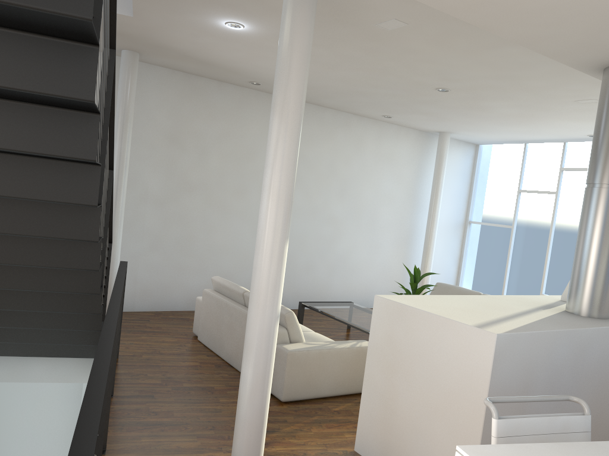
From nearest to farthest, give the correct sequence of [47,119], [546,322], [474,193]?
[47,119] → [546,322] → [474,193]

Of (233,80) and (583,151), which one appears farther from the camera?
(583,151)

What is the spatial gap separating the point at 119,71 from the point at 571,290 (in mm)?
4164

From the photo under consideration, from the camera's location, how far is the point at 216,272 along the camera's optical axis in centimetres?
566

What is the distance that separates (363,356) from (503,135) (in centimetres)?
421

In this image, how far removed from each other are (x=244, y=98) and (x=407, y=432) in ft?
13.4

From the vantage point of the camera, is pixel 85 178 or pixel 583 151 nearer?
pixel 85 178

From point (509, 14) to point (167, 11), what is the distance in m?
2.18

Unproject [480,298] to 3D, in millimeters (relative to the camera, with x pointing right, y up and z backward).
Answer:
(1019, -332, -3058)

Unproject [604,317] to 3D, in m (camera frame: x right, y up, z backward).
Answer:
(1.62, -0.41, -2.85)

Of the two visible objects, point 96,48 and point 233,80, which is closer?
point 96,48

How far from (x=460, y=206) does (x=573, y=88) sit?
3.60 meters

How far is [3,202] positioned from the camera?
217 cm

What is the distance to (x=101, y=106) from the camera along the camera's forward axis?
2.24 m

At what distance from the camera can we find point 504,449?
51.4 inches

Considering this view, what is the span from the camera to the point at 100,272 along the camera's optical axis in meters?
2.77

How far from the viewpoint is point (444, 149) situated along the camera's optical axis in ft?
22.6

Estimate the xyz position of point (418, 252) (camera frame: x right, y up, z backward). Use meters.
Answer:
(1.58, -0.14, -7.29)

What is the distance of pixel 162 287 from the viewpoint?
17.6 ft

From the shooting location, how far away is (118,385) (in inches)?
130

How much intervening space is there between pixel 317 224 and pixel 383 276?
1.31 meters

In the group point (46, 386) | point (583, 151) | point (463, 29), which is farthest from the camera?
point (583, 151)

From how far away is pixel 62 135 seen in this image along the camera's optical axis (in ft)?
5.77
